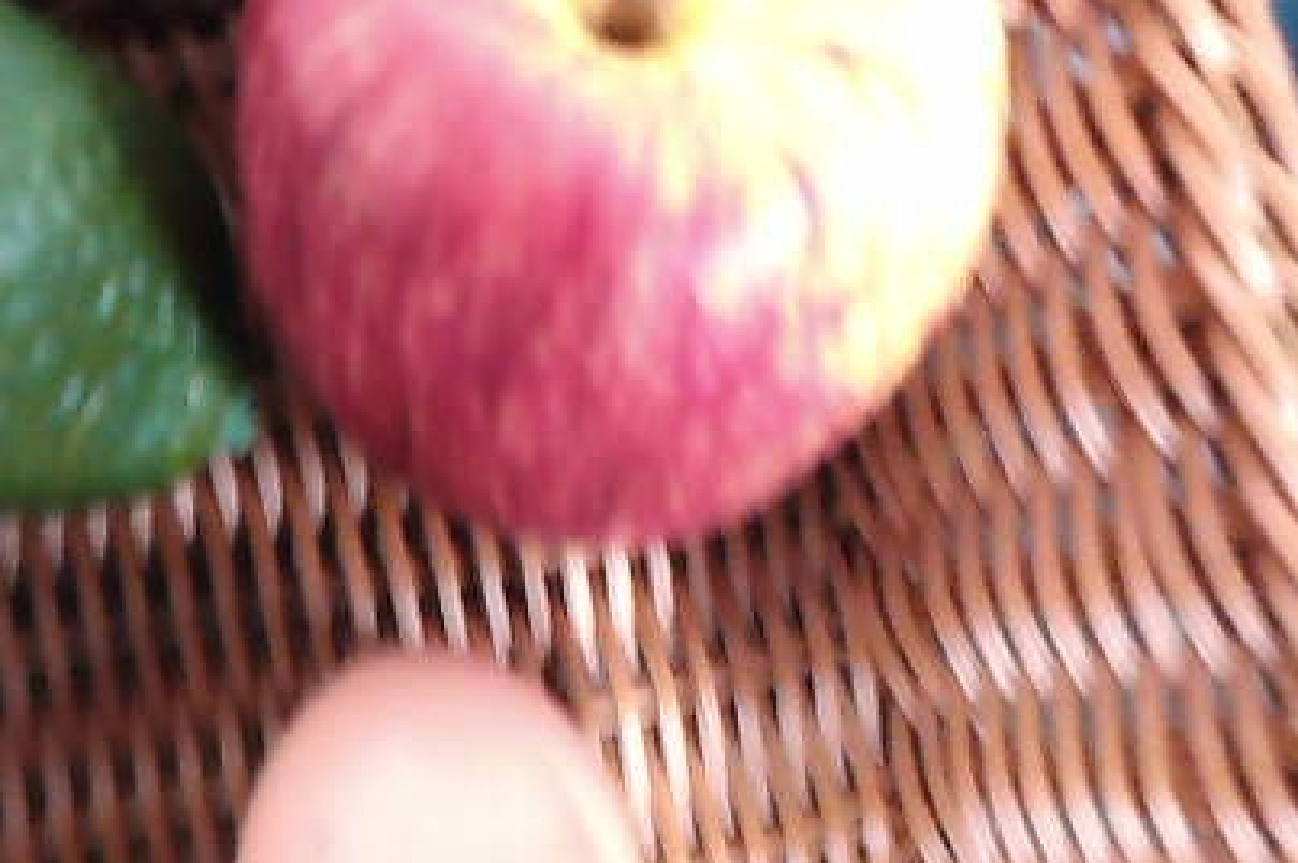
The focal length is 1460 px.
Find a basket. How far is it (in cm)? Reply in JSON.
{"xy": [1061, 690], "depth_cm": 16.3}
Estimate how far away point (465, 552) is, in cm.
18.3
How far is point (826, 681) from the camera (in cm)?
18.5
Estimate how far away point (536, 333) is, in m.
0.12
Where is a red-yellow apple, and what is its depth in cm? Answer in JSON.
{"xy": [616, 127], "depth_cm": 11.3}
